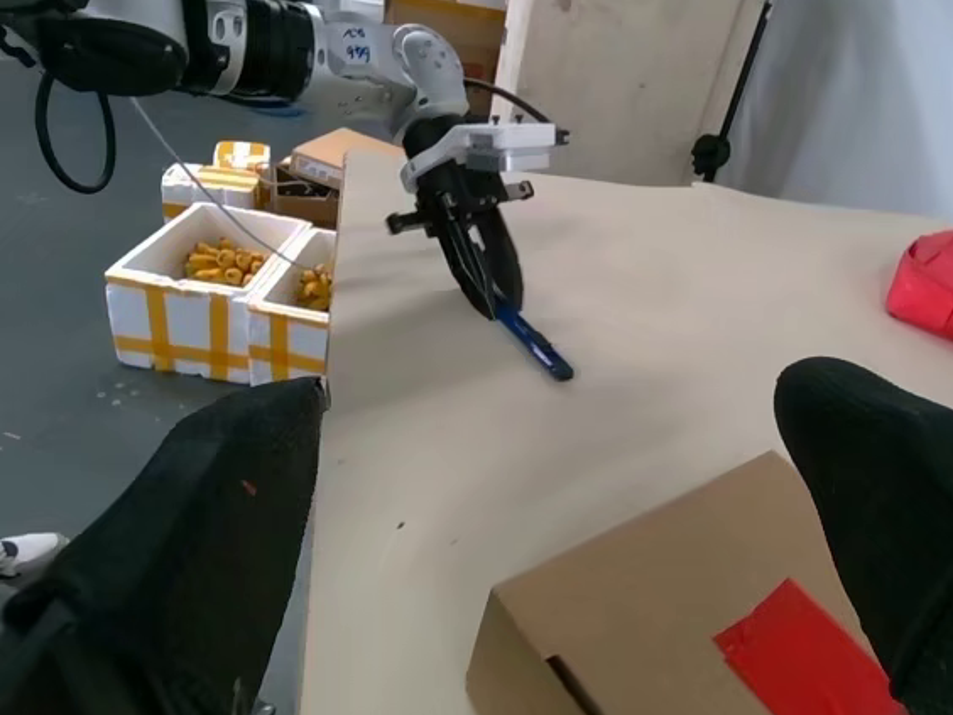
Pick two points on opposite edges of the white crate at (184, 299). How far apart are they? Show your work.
Physical size ≈ 37.3 cm
Endpoints: (164, 369), (212, 205)
Size in the image = √((212 − 164)² + (369 − 205)²) = 171 px
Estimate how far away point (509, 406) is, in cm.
37.3
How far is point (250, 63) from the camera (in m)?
0.368
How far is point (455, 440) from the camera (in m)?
0.341
